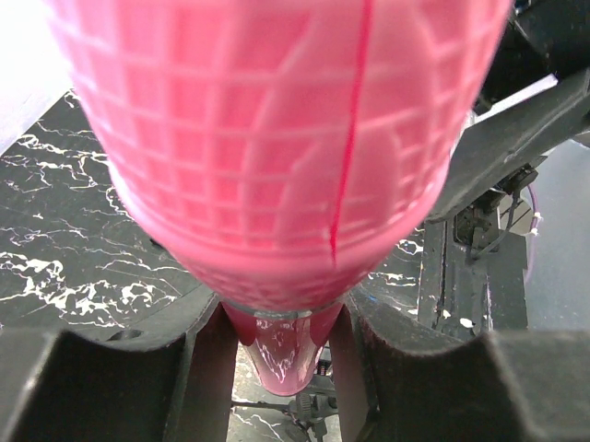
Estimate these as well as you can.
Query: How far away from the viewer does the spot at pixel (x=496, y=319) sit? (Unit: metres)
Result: roughly 0.503 metres
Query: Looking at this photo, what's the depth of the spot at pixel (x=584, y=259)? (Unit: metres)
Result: roughly 0.572 metres
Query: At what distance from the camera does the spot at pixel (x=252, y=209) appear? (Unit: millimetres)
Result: roughly 54 millimetres
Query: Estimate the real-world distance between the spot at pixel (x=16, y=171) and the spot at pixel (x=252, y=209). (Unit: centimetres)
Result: roughly 68.5 centimetres
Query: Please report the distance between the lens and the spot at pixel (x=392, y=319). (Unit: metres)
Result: roughly 0.085 metres
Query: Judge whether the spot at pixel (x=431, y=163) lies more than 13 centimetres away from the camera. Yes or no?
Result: no
